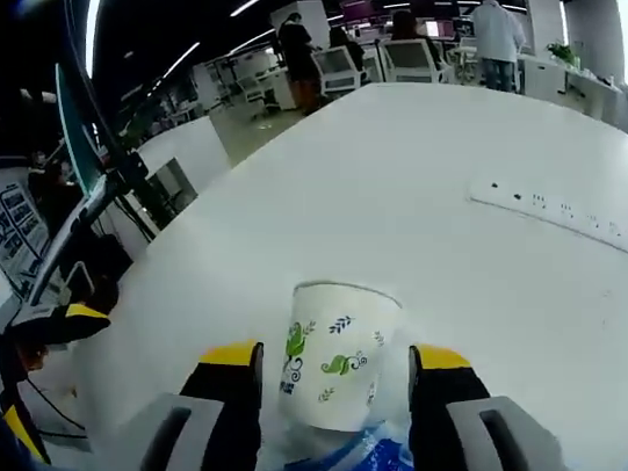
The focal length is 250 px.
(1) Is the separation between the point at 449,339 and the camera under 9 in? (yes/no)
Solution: yes
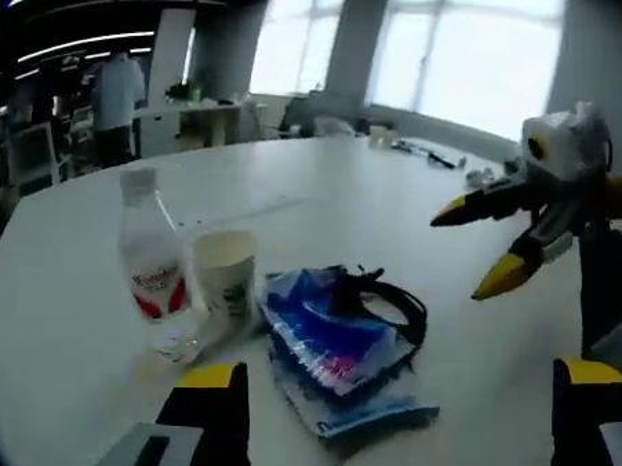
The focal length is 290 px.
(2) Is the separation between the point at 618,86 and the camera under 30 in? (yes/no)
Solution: no
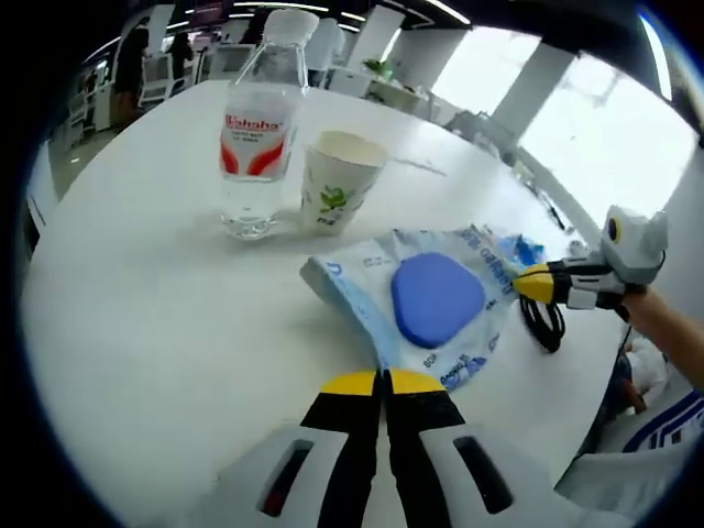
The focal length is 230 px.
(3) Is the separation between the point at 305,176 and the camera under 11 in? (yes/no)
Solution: yes
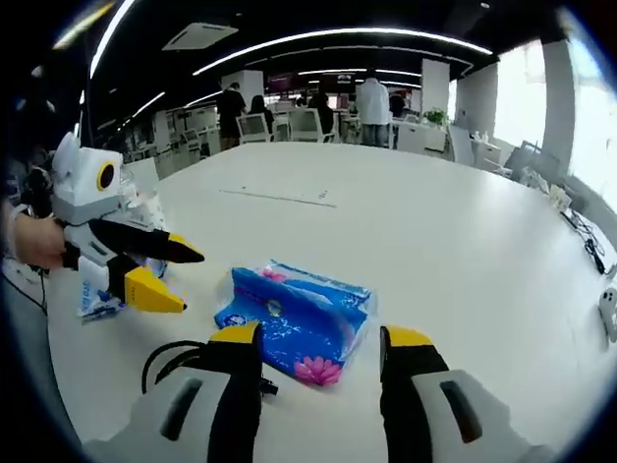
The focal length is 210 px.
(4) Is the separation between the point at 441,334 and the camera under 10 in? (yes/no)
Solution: yes
